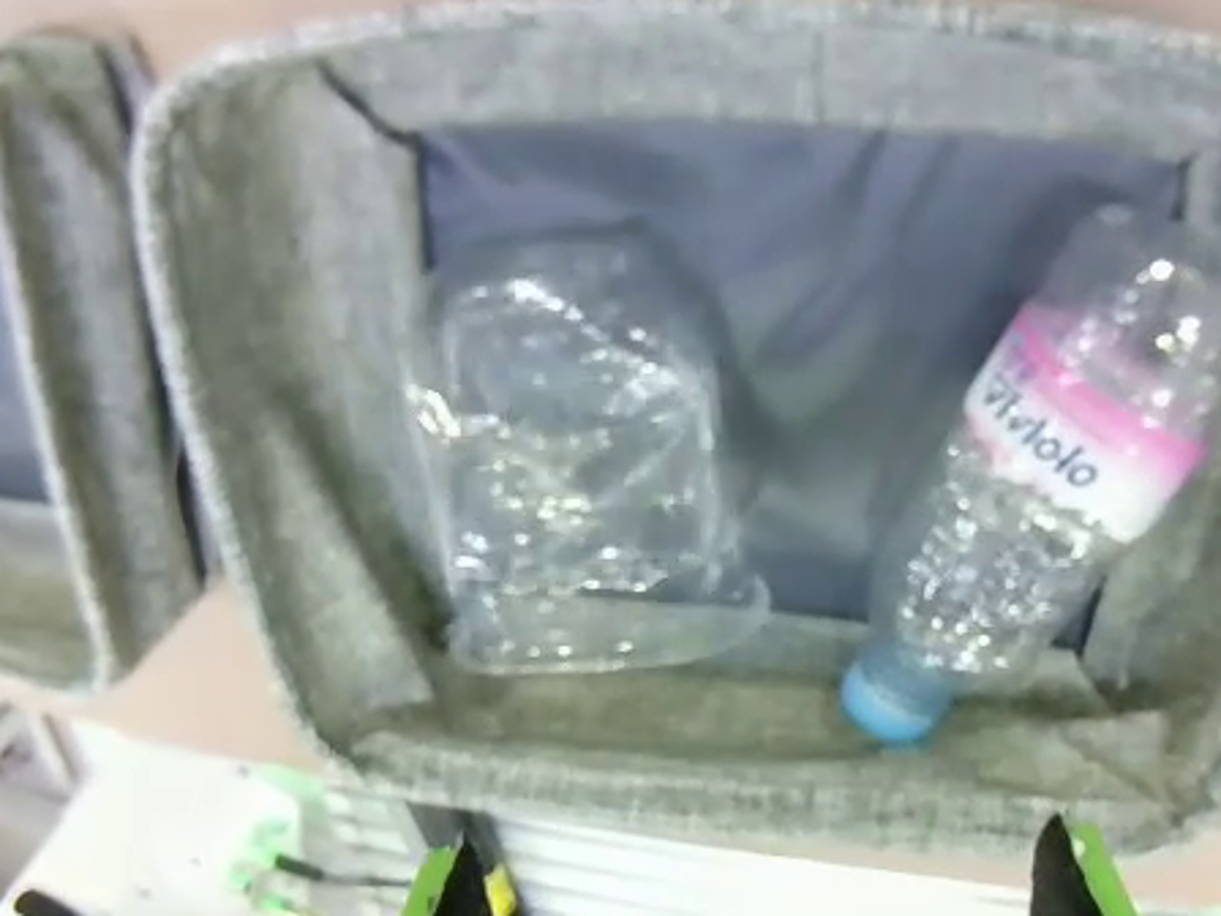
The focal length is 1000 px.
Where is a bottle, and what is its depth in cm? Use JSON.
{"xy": [1077, 437], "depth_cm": 21.8}
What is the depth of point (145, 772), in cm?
59.8
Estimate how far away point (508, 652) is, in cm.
34.0
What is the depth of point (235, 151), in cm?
21.5
